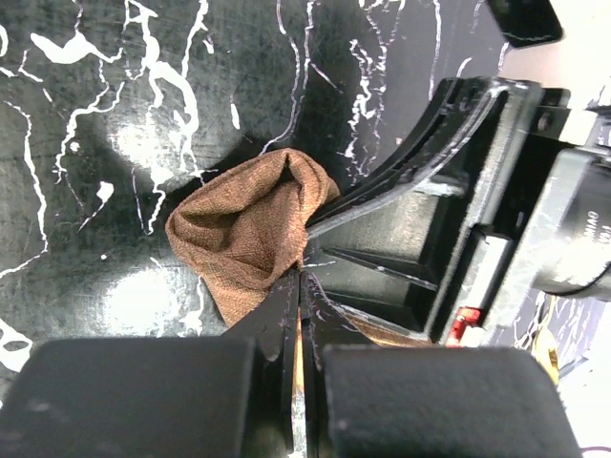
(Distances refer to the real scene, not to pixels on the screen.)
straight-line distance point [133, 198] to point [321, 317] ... 0.093 metres
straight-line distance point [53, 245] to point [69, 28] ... 0.074 metres
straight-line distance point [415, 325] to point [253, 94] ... 0.118 metres
